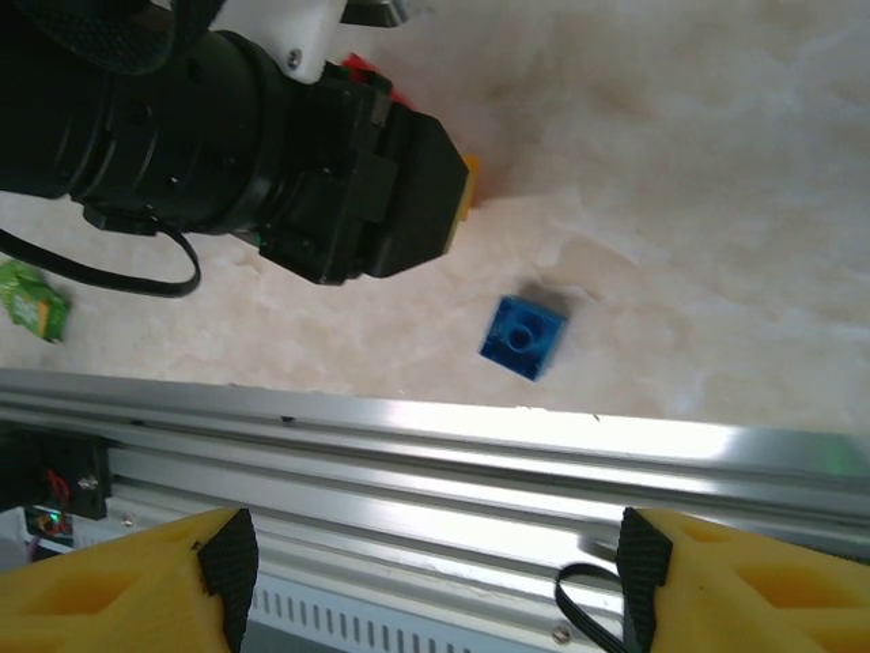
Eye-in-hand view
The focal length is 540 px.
| the blue lego at 524,335 camera range | 26 cm. |
| lateral move to align with the blue lego at 524,335 | Right: 4 cm. |
